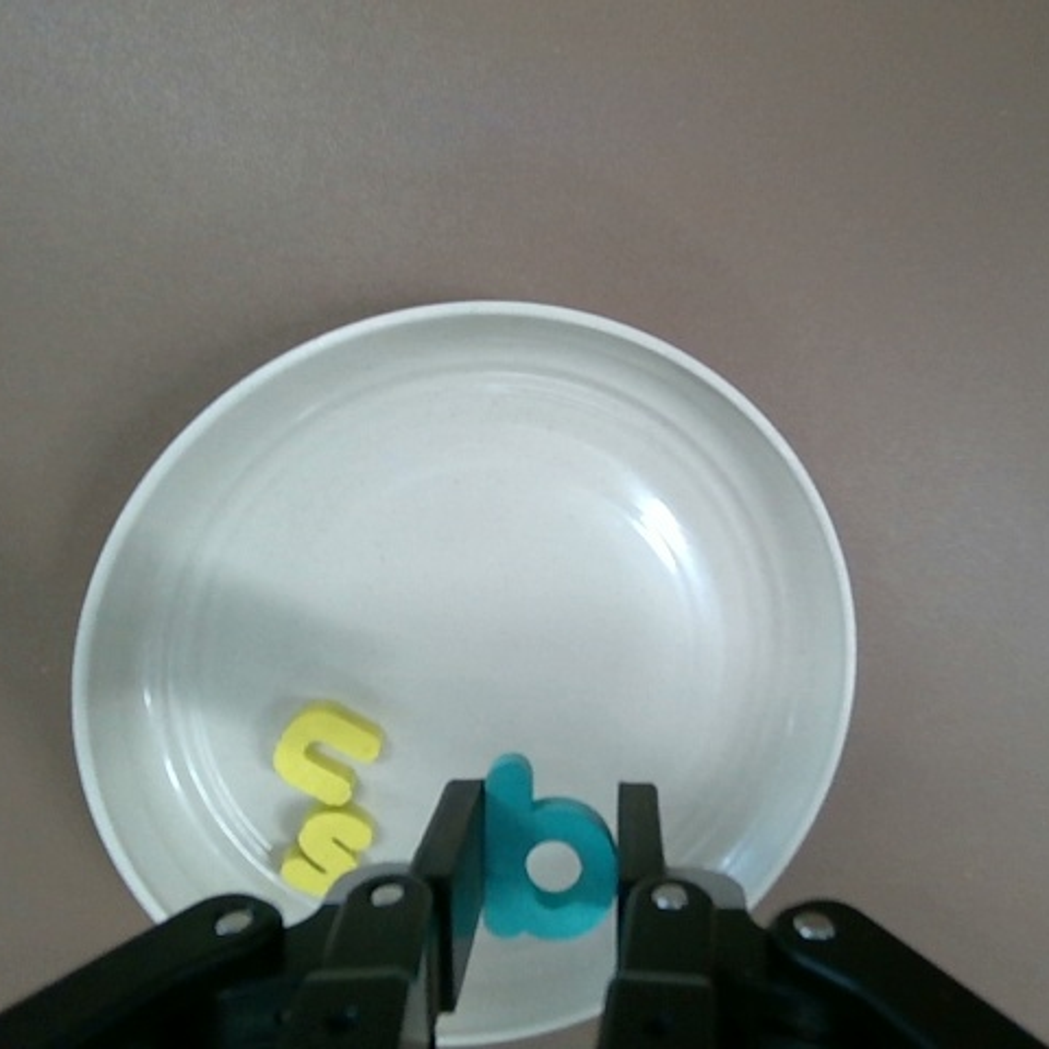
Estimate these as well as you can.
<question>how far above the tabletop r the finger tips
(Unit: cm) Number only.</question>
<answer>8.2</answer>
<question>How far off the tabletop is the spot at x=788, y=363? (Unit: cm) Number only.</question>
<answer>0.0</answer>
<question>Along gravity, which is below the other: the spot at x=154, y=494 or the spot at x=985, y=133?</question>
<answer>spot at x=985, y=133</answer>
